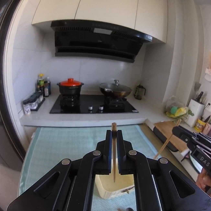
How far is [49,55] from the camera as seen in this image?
882 mm

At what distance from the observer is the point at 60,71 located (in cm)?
99.3

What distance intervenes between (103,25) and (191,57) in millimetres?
854

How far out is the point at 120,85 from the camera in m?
0.941

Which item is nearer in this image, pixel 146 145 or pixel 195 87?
pixel 146 145

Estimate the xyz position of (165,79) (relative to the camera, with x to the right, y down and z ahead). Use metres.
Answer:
(0.571, -0.251, 0.814)

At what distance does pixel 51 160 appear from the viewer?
39.2 cm

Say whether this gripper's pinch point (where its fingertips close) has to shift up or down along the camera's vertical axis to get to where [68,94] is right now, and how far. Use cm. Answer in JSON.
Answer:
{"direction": "up", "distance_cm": 13.1}

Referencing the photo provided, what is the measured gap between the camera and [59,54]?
33.19 inches

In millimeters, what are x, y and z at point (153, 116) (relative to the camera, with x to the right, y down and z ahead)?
(430, 96, 816)

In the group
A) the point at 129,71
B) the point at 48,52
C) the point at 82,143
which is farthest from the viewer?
the point at 129,71

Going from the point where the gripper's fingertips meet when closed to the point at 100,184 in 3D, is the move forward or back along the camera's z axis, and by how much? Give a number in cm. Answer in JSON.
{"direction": "forward", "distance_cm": 11.7}

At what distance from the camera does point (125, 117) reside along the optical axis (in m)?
0.765

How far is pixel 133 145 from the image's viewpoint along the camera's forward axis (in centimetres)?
56.5

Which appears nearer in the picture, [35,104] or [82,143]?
[82,143]

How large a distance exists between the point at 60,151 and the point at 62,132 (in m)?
0.161

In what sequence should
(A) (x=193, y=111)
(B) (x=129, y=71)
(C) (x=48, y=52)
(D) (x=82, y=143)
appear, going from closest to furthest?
(D) (x=82, y=143) → (A) (x=193, y=111) → (C) (x=48, y=52) → (B) (x=129, y=71)

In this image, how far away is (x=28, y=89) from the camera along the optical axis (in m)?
0.689

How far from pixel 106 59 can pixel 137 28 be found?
0.512m

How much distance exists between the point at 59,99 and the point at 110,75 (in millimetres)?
639

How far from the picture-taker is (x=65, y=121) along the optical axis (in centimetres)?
62.7

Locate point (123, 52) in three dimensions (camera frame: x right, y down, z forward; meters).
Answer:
(0.177, -0.559, 0.936)

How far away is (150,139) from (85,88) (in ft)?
2.880

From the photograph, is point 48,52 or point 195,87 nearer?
point 195,87

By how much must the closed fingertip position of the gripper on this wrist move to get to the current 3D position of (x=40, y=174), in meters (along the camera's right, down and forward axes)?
(-0.315, 0.270, 0.169)

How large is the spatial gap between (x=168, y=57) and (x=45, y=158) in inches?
47.75

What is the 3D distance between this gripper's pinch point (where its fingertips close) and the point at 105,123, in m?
0.581
